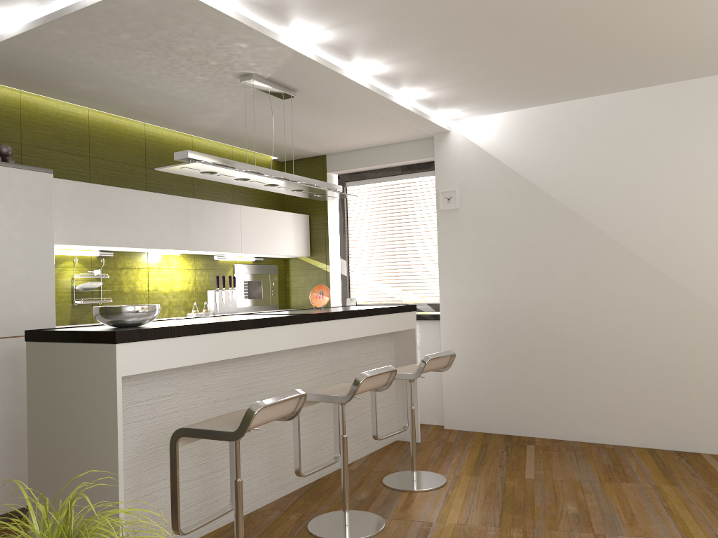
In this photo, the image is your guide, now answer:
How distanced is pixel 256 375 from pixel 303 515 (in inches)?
33.0

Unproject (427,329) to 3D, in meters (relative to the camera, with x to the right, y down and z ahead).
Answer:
(0.64, 0.57, 5.79)

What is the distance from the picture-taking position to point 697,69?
4378 millimetres

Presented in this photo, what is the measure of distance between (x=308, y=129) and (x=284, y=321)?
7.51 ft

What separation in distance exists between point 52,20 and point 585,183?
3873 millimetres

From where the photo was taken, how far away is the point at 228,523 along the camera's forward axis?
345 cm

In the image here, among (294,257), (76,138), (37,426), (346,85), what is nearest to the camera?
(37,426)

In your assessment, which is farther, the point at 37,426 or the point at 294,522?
the point at 294,522

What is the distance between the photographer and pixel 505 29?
11.8 ft

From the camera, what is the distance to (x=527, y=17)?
344cm

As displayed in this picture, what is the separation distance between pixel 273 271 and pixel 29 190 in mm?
2941

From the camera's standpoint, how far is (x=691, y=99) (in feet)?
15.1

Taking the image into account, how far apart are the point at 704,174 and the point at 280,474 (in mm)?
3670

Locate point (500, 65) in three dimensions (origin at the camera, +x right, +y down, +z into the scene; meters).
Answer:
(0.95, -1.37, 4.18)

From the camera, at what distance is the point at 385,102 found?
4648 mm

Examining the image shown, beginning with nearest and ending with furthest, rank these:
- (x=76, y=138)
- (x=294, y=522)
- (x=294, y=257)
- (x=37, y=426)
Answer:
(x=37, y=426) → (x=294, y=522) → (x=76, y=138) → (x=294, y=257)

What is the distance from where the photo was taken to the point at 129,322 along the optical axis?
2.98 m

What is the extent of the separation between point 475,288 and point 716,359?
189 centimetres

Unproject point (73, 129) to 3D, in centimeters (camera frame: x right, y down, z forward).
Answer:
(-208, -102, 454)

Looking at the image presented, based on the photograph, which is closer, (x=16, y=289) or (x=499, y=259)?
(x=16, y=289)

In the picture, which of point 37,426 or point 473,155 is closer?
point 37,426

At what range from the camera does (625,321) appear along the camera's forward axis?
4.81 metres

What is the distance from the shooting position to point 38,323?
3755 mm
